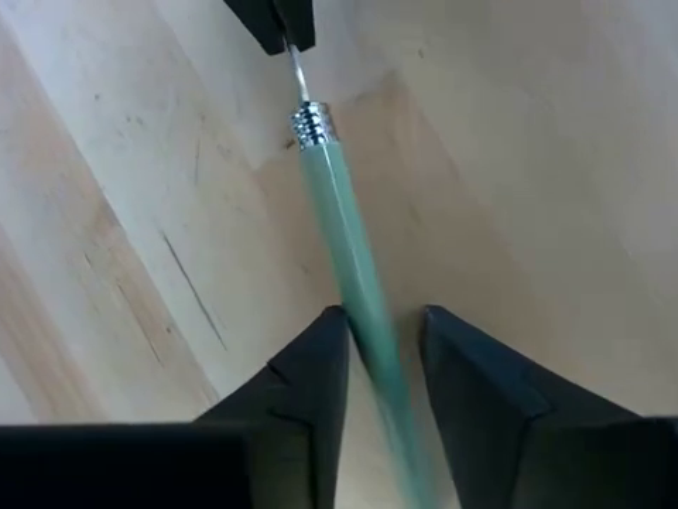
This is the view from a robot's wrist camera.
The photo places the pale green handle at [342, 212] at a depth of 4 inches.
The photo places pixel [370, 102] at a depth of 4 inches.
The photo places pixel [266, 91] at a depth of 4 inches.
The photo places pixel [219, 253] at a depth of 5 inches.
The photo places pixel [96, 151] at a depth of 5 inches.
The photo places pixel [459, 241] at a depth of 4 inches.
